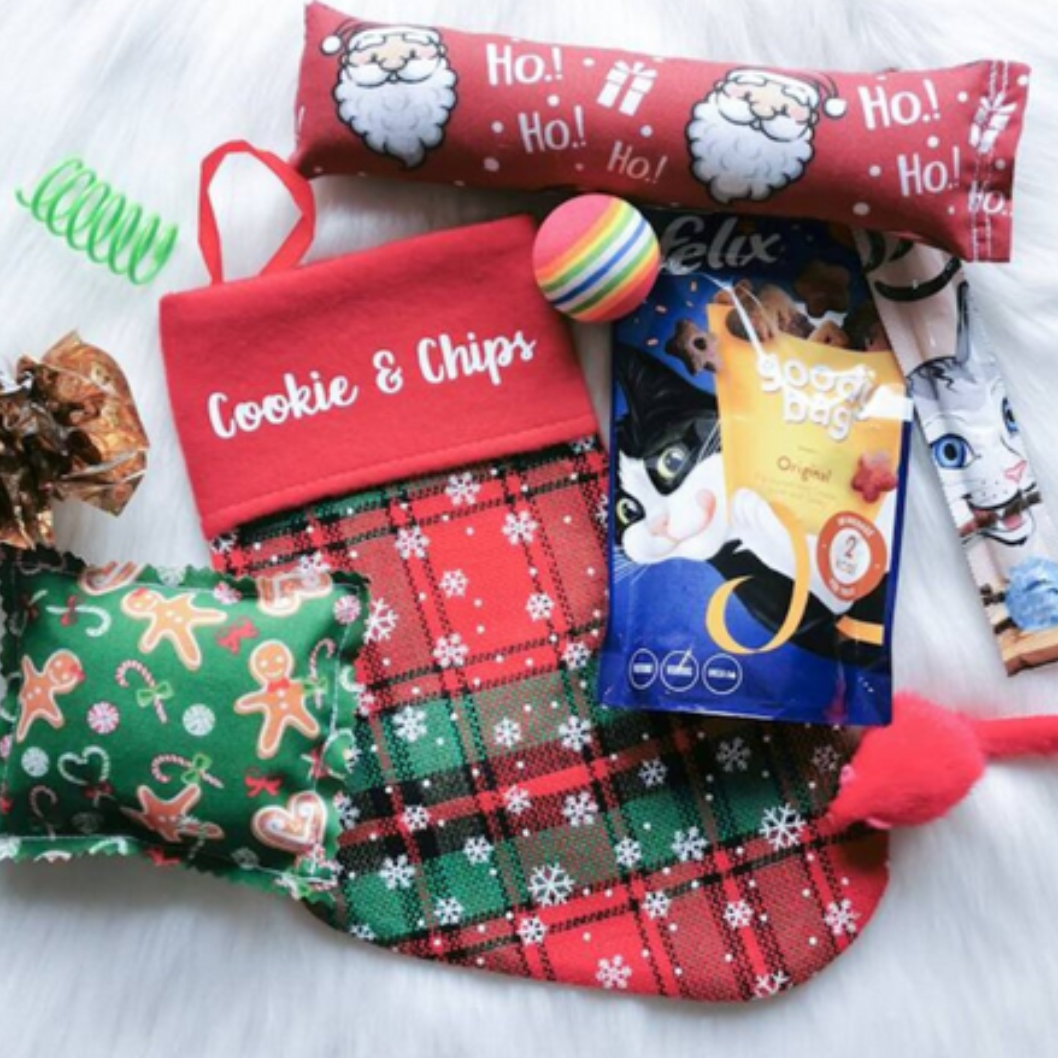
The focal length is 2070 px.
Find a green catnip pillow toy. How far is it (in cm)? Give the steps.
Pixel: (174, 716)
Opposite edges: (1, 707), (348, 731)
Size in pixels = √((348 − 1)² + (731 − 707)²) = 348 px
True size ≈ 10.3 cm
Depth = focal length × true size / size in pixels = 2070 × 10.3 / 348 = 61.3 cm
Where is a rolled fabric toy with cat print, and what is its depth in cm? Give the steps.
Pixel: (668, 126)
Opposite edges: (300, 90), (1008, 162)
Size in pixels = √((1008 − 300)² + (162 − 90)²) = 712 px
True size ≈ 21.0 cm
Depth = focal length × true size / size in pixels = 2070 × 21.0 / 712 = 61.1 cm
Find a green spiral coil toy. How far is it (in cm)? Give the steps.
Pixel: (102, 222)
Opposite edges: (39, 181), (165, 263)
Size in pixels = √((165 − 39)² + (263 − 181)²) = 150 px
True size ≈ 4.6 cm
Depth = focal length × true size / size in pixels = 2070 × 4.6 / 150 = 63.5 cm
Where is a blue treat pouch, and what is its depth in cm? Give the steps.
Pixel: (755, 480)
Opposite edges: (755, 220), (755, 716)
Size in pixels = 716 − 220 = 496 px
True size ≈ 14.8 cm
Depth = focal length × true size / size in pixels = 2070 × 14.8 / 496 = 61.8 cm
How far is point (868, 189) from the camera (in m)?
0.604
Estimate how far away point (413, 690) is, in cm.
62.7
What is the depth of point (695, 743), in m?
0.627
